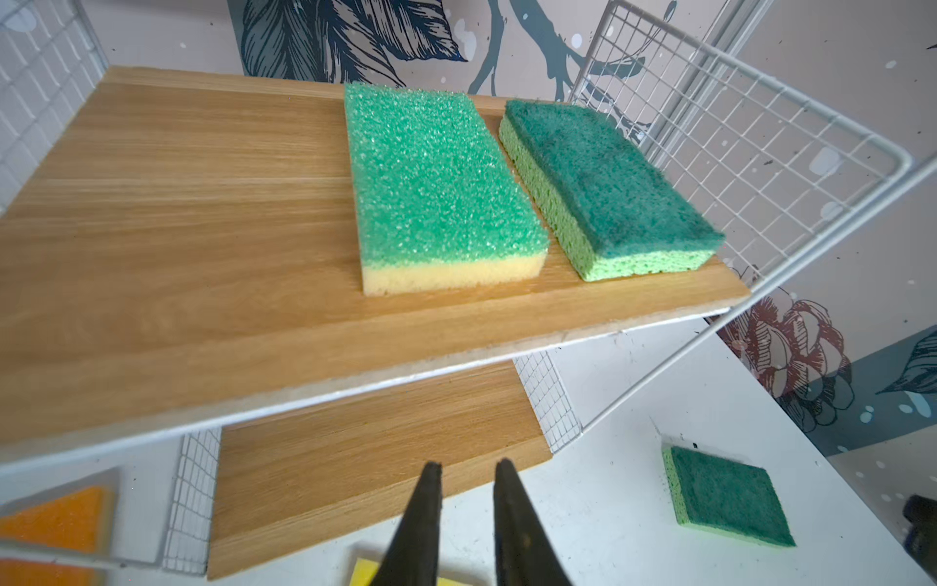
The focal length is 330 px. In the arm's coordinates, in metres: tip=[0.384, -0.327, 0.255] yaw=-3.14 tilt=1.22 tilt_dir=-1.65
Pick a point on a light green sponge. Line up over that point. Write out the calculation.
Light green sponge: pixel (450, 228)
Spot straight below the gripper: (463, 476)
Offset right in the image ≈ -0.011 m
Offset up in the image ≈ 0.069 m
Image right, in the arm's axes = (cos(yaw), sin(yaw)) = (cos(-3.14), sin(-3.14)) = (-1.000, -0.002)
Image up, in the arm's axes = (-sin(yaw), cos(yaw)) = (0.002, -1.000)
Move = offset right · image right + offset up · image up = -0.011 · (-1.000, -0.002) + 0.069 · (0.002, -1.000) = (0.011, -0.069) m
New position = tip + move = (0.384, -0.327) + (0.011, -0.069) = (0.395, -0.396) m
Length of the move = √(0.011² + (-0.069)²) = 0.070 m
Lined up before the move (within 0.02 m)? 0.070 ≥ 0.02, so no
